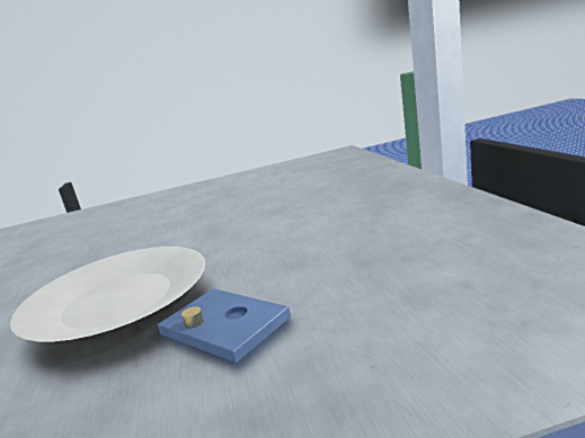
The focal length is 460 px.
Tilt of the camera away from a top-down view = 71°
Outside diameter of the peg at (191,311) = 0.7 inches
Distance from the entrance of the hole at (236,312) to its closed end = 0.2 inches
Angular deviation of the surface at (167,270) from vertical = 70°
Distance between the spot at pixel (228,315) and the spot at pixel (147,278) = 6.5 inches
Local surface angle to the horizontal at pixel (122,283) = 1°
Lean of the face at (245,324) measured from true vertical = 89°
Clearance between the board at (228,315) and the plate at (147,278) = 0.4 inches
